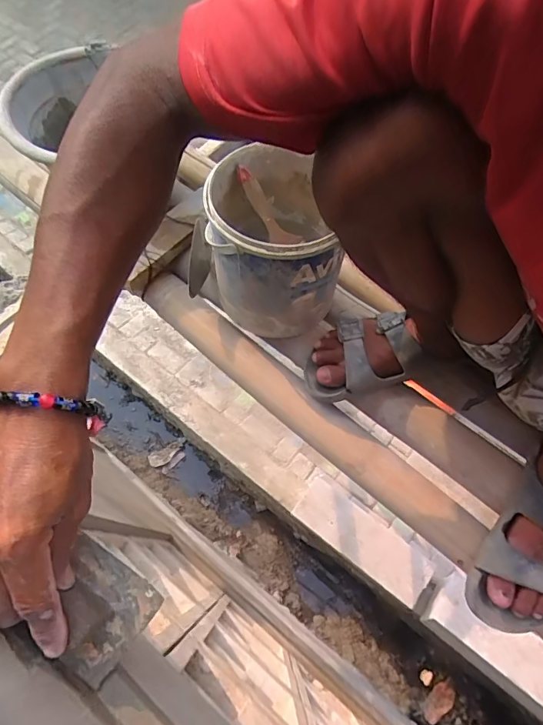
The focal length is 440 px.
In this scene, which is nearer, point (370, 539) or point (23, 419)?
point (23, 419)

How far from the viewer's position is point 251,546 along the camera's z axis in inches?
82.01

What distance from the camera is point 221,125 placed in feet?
0.895

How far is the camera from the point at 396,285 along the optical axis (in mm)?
372

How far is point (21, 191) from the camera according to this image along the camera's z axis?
757 mm

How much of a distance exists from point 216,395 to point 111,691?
1.790 metres

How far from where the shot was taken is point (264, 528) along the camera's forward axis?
215.0 cm

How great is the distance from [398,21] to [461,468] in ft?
1.668

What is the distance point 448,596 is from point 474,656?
0.199m

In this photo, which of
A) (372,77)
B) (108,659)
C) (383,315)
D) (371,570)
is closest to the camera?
(372,77)

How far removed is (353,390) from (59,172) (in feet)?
1.395

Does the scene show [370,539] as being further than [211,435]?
No

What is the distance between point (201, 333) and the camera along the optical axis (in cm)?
67.4

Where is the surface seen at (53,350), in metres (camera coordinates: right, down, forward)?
(-0.127, -0.007, 0.257)

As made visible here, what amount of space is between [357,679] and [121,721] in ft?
4.893

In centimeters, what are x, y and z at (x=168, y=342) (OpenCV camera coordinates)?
(-51.3, -9.7, 219.1)

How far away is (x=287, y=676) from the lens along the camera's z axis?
83.4cm

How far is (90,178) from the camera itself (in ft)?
0.875

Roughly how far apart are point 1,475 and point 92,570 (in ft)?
0.346

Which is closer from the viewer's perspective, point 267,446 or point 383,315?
point 383,315

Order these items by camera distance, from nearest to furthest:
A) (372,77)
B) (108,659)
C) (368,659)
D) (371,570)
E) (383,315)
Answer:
1. (372,77)
2. (108,659)
3. (383,315)
4. (371,570)
5. (368,659)

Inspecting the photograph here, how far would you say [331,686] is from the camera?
1.023 m

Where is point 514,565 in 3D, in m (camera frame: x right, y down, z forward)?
(0.269, 0.225, 0.490)
